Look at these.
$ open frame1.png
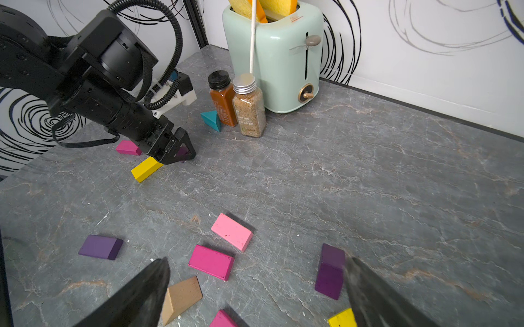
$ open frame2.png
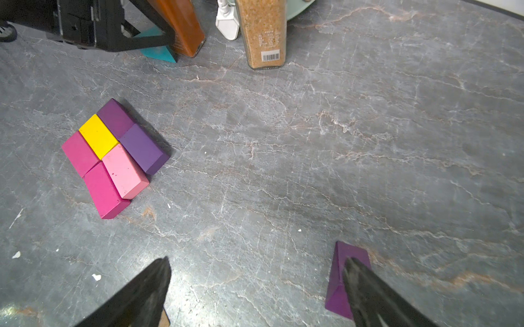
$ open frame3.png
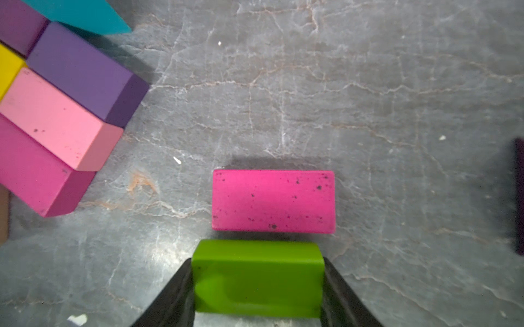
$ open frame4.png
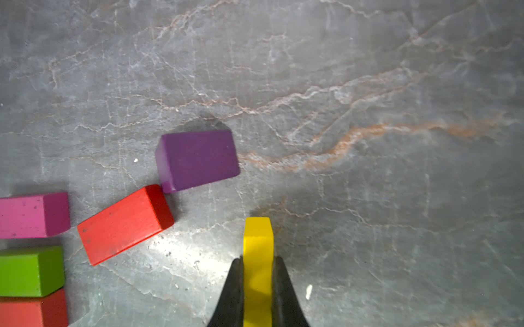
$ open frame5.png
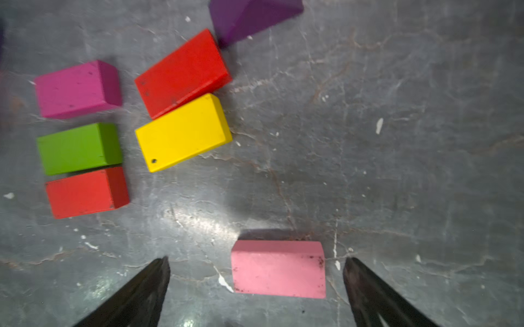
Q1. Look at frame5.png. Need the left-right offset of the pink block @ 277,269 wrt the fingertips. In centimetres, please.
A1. 1.3 cm to the right

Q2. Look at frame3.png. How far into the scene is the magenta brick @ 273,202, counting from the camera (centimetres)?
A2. 9.1 cm

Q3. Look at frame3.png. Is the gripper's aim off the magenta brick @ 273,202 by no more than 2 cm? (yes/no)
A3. no

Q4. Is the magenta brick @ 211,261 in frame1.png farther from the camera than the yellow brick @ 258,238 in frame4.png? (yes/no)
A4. yes

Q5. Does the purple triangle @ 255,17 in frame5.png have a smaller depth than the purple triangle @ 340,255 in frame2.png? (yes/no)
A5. yes

